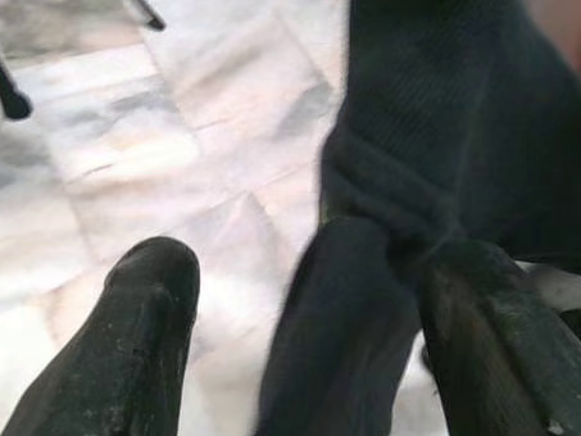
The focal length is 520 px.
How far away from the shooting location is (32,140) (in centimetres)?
101.8

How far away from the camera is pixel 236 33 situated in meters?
1.190

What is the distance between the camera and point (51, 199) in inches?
37.39

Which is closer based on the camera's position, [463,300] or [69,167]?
[463,300]

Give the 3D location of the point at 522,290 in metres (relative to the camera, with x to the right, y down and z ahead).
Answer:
(0.034, 0.011, 0.077)

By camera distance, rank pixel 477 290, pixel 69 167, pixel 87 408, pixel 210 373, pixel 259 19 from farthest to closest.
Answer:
pixel 259 19, pixel 69 167, pixel 210 373, pixel 477 290, pixel 87 408

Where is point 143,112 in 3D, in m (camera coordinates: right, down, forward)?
(-0.306, -0.218, 1.065)

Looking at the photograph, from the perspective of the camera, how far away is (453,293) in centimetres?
8.2

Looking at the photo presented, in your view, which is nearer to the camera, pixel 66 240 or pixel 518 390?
pixel 518 390

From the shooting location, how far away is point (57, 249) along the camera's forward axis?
89.9 centimetres

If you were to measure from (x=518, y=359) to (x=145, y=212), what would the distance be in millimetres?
931

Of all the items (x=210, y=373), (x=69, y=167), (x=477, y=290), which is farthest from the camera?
(x=69, y=167)

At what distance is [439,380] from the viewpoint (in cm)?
9.2

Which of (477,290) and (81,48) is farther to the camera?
(81,48)

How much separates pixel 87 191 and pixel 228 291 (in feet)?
1.116

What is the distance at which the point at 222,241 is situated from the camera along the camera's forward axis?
3.029 ft

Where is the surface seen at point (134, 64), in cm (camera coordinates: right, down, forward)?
(-34.5, -33.6, 113.4)

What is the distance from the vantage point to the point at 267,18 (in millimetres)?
1218

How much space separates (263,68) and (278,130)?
172 millimetres

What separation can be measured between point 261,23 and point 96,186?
54.5cm

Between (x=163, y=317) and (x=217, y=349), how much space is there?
0.792m

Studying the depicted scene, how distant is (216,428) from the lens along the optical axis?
0.769 meters

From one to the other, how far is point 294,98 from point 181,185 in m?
0.310
